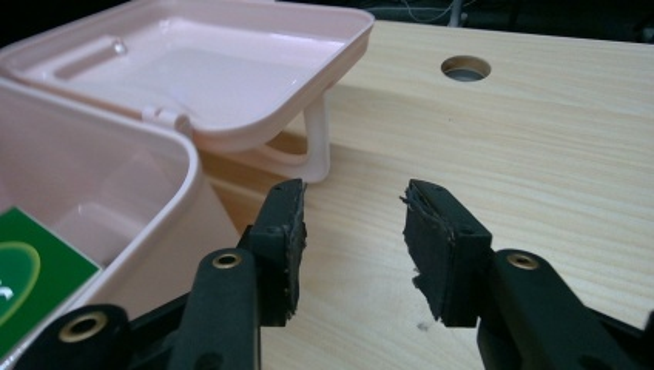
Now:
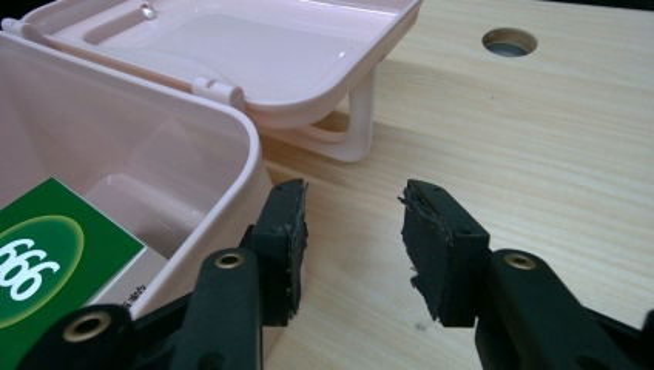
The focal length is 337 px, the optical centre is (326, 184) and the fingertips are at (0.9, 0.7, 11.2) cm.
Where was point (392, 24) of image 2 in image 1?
[339, 52]
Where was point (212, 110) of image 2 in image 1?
[158, 136]
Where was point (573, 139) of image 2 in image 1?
[523, 155]
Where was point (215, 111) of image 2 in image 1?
[161, 137]
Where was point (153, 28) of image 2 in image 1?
[123, 64]
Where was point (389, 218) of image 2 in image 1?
[355, 237]
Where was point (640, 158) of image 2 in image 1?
[584, 171]
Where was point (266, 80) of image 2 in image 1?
[223, 108]
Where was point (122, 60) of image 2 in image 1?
[85, 94]
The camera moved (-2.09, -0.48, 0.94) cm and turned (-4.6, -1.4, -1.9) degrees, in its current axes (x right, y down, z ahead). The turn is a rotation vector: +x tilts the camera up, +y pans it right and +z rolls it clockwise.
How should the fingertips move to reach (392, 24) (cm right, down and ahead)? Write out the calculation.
Match in image 1: (339, 52)
Lens distortion: small
With the camera's turn undone = (339, 52) rotated by (4.6, 1.4, 1.9) degrees = (353, 20)
Shift in x = 353 - 392 = -39 px
Pixels from centre = 353 - 326 = 27 px
Depth = (focal length · move right - pixels from centre · move ahead) / shift = (337 · (-2.09) - 27 · 0.94) / (-39) = (-704.33 - 25.38) / (-39) = -729.71 / (-39) = 18.7 cm
Right of the camera = (x - centre x) · depth / focal length = (392 - 326) · 18.7 / 337 = 3.7 cm
Down from the camera = (y - centre y) · depth / focal length = (24 - 184) · 18.7 / 337 = -8.9 cm
From the fingertips = (right, down, depth) - fingertips = (3.7, -8.9, 18.7) - (0.9, 0.7, 11.2) = (2.8, -9.6, 7.5) cm
Between the fingers? no
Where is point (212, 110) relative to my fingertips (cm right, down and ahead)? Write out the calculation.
Match in image 1: (158, 136)
Lens distortion: small
With the camera's turn undone = (158, 136) rotated by (4.6, 1.4, 1.9) degrees = (168, 103)
Shift in x = 168 - 212 = -44 px
Pixels from centre = 168 - 326 = -158 px
Depth = (focal length · move right - pixels from centre · move ahead) / shift = (337 · (-2.09) - (-158) · 0.94) / (-44) = (-704.33 - (-148.52)) / (-44) = -555.81 / (-44) = 12.6 cm
Right of the camera = (x - centre x) · depth / focal length = (212 - 326) · 12.6 / 337 = -4.3 cm
Down from the camera = (y - centre y) · depth / focal length = (110 - 184) · 12.6 / 337 = -2.8 cm
From the fingertips = (right, down, depth) - fingertips = (-4.3, -2.8, 12.6) - (0.9, 0.7, 11.2) = (-5.2, -3.5, 1.4) cm
Between the fingers? no
